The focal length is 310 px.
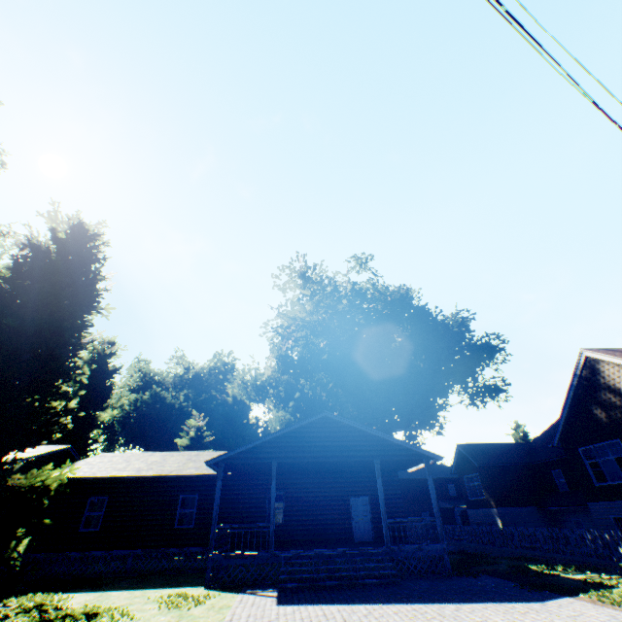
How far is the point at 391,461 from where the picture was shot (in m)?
15.8

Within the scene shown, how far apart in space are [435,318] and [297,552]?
94.3ft

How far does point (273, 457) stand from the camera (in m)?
15.0

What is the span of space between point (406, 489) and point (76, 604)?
46965 millimetres

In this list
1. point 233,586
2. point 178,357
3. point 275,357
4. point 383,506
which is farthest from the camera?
point 178,357

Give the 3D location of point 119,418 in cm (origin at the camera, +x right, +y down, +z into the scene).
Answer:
(-3362, 1881, 5447)

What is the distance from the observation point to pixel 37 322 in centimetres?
980

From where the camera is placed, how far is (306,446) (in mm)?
15375

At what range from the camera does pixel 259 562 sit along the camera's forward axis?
12.8 m

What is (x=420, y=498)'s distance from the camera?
47.3 m

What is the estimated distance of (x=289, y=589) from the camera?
11.6 meters

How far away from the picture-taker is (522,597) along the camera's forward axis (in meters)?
9.44

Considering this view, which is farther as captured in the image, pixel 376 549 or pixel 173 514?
pixel 173 514

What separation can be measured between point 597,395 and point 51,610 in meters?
26.9

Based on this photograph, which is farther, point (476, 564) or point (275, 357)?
point (275, 357)

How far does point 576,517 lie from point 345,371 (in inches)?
849

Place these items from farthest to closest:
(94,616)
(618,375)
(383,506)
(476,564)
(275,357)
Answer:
(275,357) → (618,375) → (476,564) → (383,506) → (94,616)

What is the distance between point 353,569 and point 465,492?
25.3 meters

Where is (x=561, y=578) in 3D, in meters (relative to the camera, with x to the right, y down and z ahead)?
(9.57, 10.24, 11.89)

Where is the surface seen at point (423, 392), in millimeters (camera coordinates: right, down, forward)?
(12791, 9247, 35438)

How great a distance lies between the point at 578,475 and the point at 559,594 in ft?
44.0

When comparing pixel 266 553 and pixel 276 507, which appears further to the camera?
pixel 276 507

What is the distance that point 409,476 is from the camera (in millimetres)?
48812
